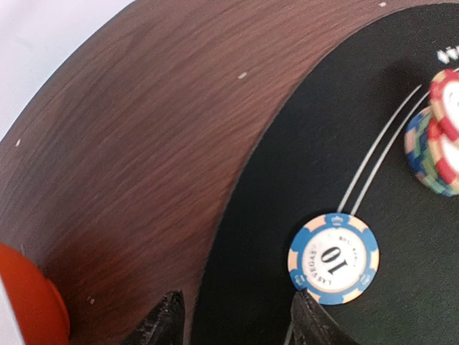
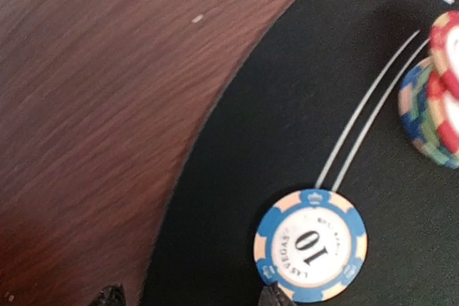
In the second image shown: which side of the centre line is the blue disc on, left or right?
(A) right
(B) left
(A)

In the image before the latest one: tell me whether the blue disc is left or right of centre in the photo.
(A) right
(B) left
(A)

